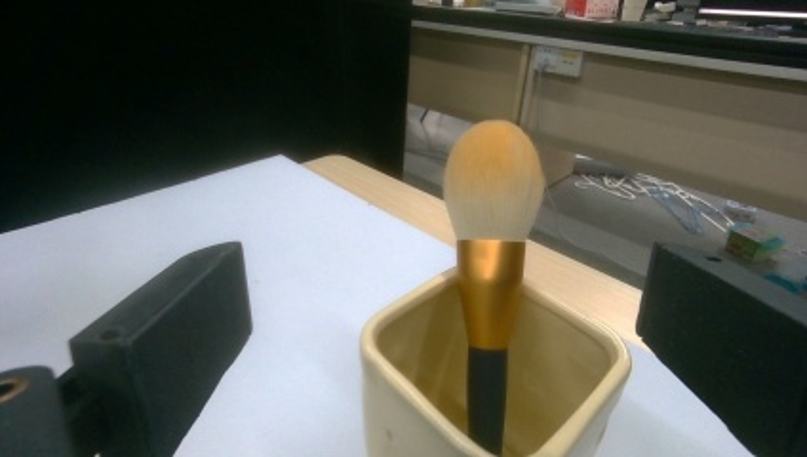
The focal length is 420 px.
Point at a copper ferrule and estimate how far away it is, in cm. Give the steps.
Position in the image: (488, 258)
Edges: (491, 240), (491, 349)
Span in the image = 349 - 240 = 109 px
Real span ≈ 4.5 cm
Distance from the camera = focal length × real span / span in the image = 420 × 4.5 / 109 = 17.3 cm
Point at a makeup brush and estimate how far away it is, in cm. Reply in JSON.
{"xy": [493, 181], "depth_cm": 16.6}
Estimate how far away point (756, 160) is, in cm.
118.2
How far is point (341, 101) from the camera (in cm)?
134.7
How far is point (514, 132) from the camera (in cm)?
17.3
